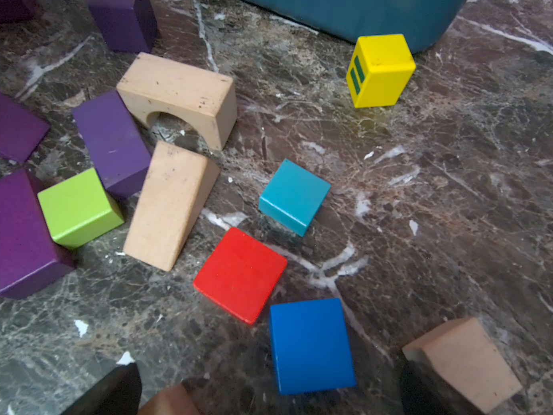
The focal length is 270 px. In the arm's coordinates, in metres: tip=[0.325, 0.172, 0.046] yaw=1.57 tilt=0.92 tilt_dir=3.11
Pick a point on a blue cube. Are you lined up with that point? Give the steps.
Blue cube: at (311, 346)
Spot straight below the gripper: (264, 377)
Offset right in the image ≈ 0.017 m
Offset up in the image ≈ 0.011 m
Image right, in the arm's axes = (cos(yaw), sin(yaw)) = (cos(1.57), sin(1.57)) = (0.001, 1.000)
Image up, in the arm's axes = (-sin(yaw), cos(yaw)) = (-1.000, 0.001)
Move = offset right × image right + offset up × image up = 0.017 × (0.001, 1.000) + 0.011 × (-1.000, 0.001) = (-0.011, 0.017) m
New position = tip + move = (0.325, 0.172) + (-0.011, 0.017) = (0.314, 0.189) m
Length of the move = √((-0.011)² + 0.017²) = 0.02025 m
Lined up (within 0.02 m)? 0.02025 ≥ 0.02, so no
